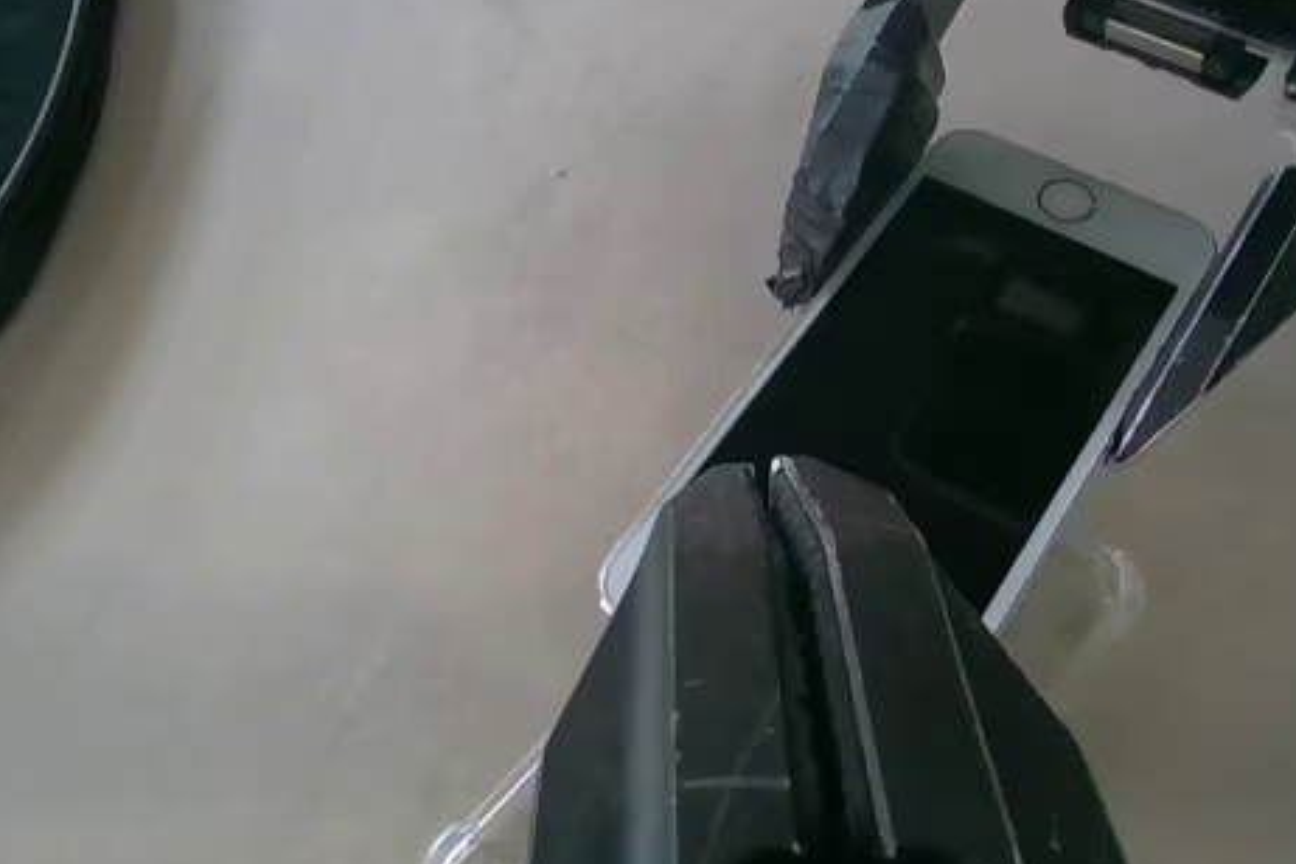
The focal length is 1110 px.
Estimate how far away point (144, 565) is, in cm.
21.7
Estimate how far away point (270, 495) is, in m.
0.224
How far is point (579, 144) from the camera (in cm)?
27.1
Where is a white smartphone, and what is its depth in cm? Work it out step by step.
Pixel: (963, 368)
Edges: (795, 329), (1054, 535)
Size in the image = √((1054 − 795)² + (535 − 329)²) = 331 px
True size ≈ 5.4 cm
Distance = focal length × true size / size in the image = 1110 × 5.4 / 331 = 18.1 cm
